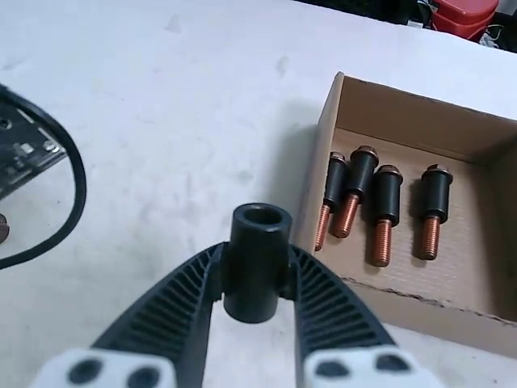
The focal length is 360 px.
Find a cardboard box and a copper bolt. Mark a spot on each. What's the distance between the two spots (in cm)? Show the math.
Cardboard box: at (458, 297), depth: about 22.4 cm
Copper bolt: at (343, 221), depth: about 23.3 cm
Gap across the image: about 8.2 cm
Depth gap = 23.3 - 22.4 = 0.9 cm
Distance = sqrt(gap across the image^2 + depth gap^2) = sqrt(8.2^2 + 0.9^2) = 8.2 cm
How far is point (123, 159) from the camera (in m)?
0.250
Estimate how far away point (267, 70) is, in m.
0.323
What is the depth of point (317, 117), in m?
0.298
